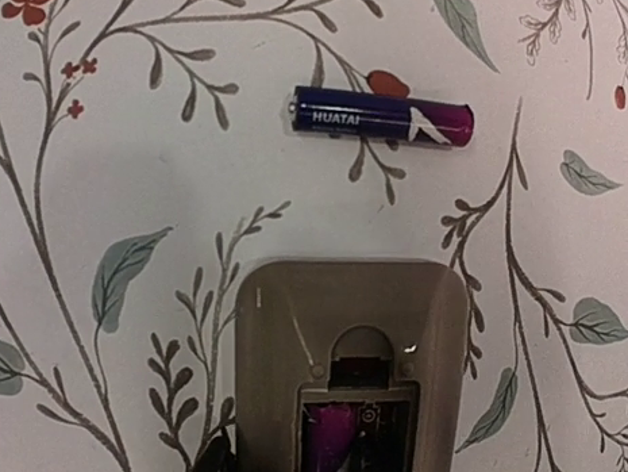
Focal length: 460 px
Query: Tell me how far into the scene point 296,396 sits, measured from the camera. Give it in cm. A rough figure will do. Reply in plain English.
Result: Looking through the camera, point 296,396 is about 9 centimeters away.
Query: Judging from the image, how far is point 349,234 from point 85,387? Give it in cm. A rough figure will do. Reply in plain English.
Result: In the real scene, point 349,234 and point 85,387 are separated by 7 centimeters, point to point.
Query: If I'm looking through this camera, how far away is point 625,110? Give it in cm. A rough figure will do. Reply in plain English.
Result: Point 625,110 is at a depth of 12 centimeters.
